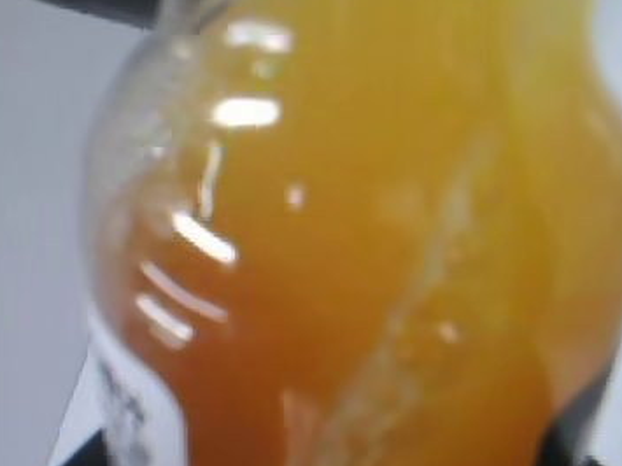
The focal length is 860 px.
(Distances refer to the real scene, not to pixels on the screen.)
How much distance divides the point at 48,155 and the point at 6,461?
8.04 inches

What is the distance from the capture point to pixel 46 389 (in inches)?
20.24

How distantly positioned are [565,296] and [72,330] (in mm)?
336

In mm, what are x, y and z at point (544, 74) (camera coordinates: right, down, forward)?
(69, -47, 258)

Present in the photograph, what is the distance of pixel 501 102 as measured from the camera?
259mm

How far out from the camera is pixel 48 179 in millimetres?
449

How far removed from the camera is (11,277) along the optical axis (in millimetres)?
465

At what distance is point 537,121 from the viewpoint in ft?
0.840

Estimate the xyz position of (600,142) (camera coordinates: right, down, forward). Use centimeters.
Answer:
(8.2, -2.6, 24.7)

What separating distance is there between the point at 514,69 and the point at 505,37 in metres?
0.010

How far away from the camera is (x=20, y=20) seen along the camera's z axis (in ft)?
1.328

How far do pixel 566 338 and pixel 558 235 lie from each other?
29mm

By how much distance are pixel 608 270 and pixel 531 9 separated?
3.24 inches

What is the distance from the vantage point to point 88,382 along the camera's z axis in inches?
19.94

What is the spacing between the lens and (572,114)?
0.830 ft

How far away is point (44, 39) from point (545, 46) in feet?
0.828

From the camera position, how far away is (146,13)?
21.0 centimetres

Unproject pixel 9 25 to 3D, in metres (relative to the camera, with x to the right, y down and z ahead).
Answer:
(-0.139, -0.096, 0.403)
